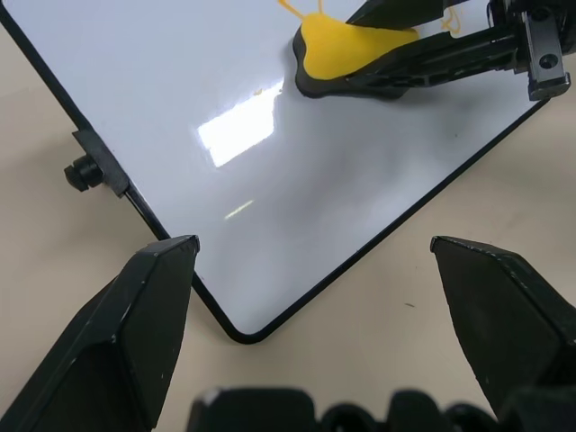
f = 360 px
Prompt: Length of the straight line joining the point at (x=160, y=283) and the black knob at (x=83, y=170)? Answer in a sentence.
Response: The straight-line distance between the point at (x=160, y=283) and the black knob at (x=83, y=170) is 87 mm.

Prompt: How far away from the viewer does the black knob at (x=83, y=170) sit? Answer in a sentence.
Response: The camera depth at the black knob at (x=83, y=170) is 136 mm.

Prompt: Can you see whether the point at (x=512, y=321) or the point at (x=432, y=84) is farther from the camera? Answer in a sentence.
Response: When the point at (x=512, y=321) and the point at (x=432, y=84) are compared by camera distance, the farther is the point at (x=432, y=84).

